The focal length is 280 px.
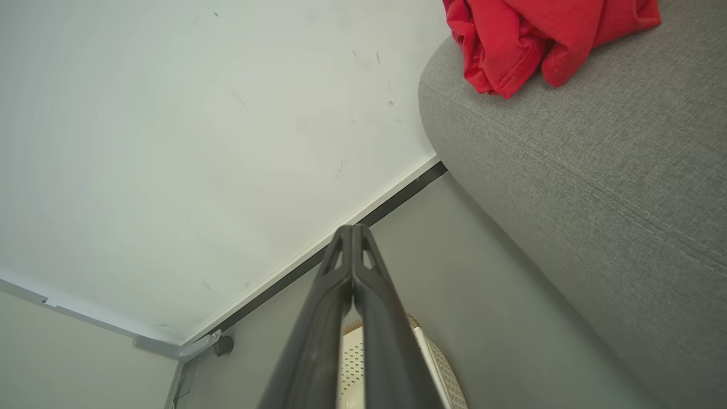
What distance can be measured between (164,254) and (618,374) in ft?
3.31

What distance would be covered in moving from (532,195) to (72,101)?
2.628 feet

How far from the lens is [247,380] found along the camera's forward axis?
81.4 centimetres

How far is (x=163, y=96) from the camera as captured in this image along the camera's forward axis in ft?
1.75

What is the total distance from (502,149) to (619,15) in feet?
0.42

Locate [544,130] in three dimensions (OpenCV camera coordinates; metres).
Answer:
(0.156, -0.083, 0.233)

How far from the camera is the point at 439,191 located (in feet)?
2.44

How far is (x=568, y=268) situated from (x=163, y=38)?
27.96 inches

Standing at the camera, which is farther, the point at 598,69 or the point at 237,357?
the point at 237,357

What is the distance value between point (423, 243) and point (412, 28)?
1.533ft

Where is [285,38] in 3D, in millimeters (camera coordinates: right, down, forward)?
(-149, -359, 513)

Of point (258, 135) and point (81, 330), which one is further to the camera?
point (81, 330)

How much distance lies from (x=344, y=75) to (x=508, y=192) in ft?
1.44

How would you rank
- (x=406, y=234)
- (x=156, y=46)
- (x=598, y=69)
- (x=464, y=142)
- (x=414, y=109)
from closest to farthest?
(x=598, y=69)
(x=464, y=142)
(x=156, y=46)
(x=414, y=109)
(x=406, y=234)

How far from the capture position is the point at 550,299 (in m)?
0.45

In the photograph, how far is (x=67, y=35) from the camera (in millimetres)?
442

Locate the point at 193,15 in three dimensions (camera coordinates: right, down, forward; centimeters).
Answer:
(-30.0, -37.4, 46.6)

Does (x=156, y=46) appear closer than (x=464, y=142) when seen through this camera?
No

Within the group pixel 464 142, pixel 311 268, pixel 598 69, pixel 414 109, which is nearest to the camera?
pixel 598 69

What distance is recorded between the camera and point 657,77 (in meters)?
0.17

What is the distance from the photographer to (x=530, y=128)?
9.70 inches

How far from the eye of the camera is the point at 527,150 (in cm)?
24.9

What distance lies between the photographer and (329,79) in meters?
0.57
